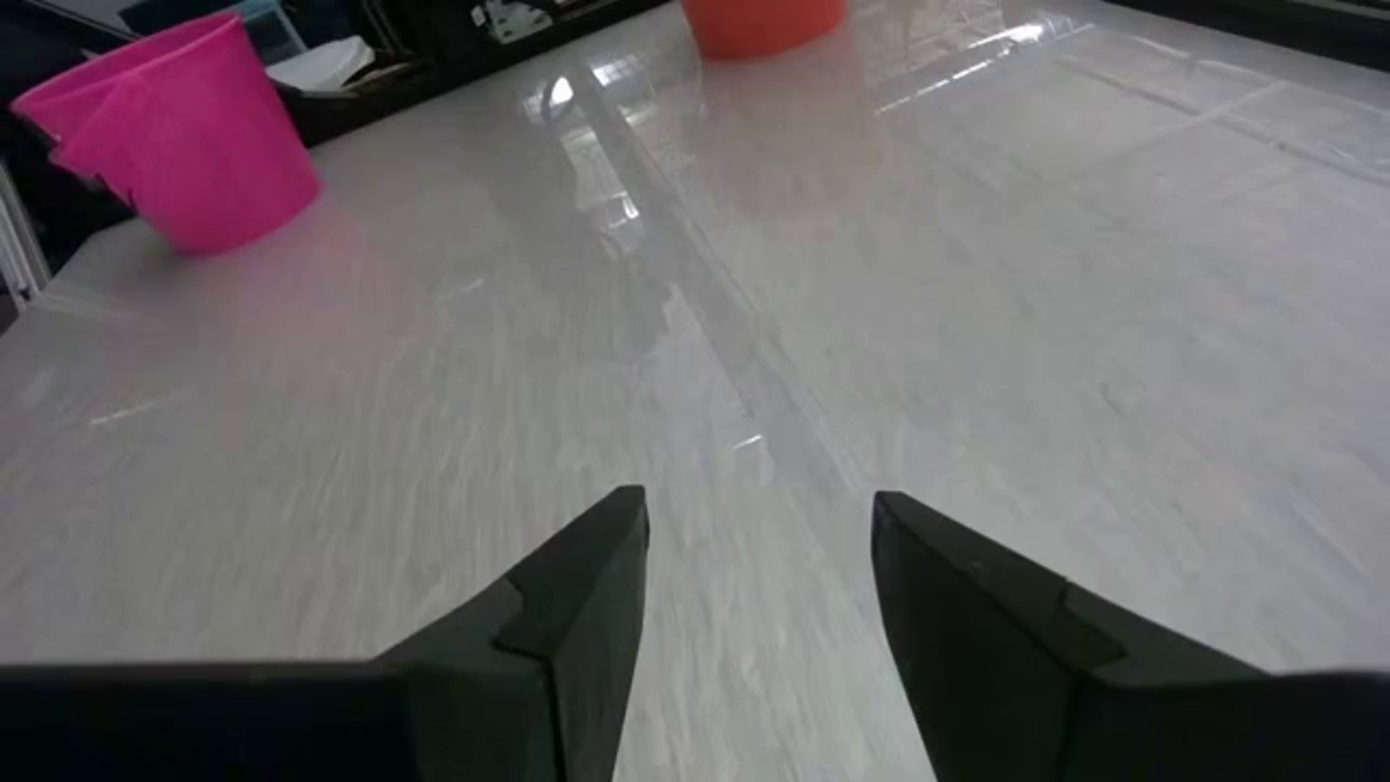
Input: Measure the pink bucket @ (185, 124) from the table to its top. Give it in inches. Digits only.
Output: 4.7
